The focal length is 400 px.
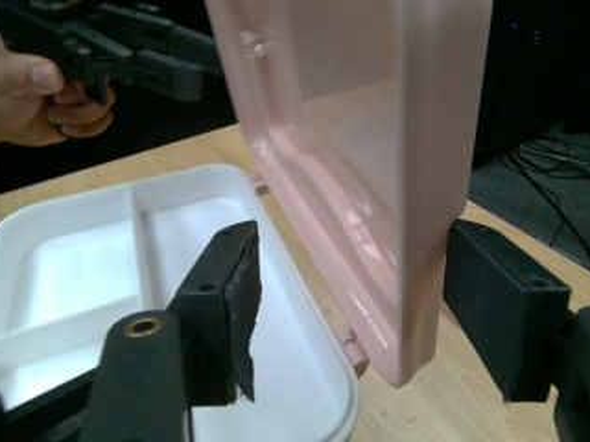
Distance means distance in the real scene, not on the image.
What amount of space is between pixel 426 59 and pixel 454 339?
299 millimetres

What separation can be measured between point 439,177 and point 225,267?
0.159 ft

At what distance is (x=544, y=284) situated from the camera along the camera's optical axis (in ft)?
0.221

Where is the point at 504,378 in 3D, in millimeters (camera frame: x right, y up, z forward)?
(40, -30, 74)

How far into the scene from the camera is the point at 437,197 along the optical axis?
0.087 meters

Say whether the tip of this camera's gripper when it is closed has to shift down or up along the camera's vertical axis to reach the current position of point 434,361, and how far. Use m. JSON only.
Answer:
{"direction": "down", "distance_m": 0.103}

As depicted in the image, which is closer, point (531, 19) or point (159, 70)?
point (159, 70)

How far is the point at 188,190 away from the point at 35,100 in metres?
0.118

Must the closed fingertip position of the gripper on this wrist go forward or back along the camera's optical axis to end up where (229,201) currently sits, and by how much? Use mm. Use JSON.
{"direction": "forward", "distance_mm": 203}

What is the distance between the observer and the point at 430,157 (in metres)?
0.080

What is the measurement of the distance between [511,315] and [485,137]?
1781 mm

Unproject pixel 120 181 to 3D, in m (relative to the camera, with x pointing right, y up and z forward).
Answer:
(-0.255, 0.058, 0.604)

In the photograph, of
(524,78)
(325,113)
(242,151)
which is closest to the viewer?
(325,113)

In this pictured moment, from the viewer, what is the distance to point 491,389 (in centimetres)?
28.3

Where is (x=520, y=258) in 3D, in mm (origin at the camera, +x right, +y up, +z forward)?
(45, -8, 77)

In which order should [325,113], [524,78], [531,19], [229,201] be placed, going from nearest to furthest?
1. [325,113]
2. [229,201]
3. [531,19]
4. [524,78]

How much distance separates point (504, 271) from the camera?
7.3 centimetres

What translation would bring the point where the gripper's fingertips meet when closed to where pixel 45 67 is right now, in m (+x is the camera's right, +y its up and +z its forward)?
(-0.169, 0.101, 0.143)

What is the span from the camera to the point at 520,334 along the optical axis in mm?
68

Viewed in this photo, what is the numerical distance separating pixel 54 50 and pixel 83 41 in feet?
0.068

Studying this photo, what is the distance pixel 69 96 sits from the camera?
0.943 feet

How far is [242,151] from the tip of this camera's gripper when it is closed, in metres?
0.532

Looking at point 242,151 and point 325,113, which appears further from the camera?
point 242,151

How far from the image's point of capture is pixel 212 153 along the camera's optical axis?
633mm

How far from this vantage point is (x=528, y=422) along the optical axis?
263 millimetres

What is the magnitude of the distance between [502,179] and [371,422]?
5.360 feet

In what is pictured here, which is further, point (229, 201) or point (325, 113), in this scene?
point (229, 201)
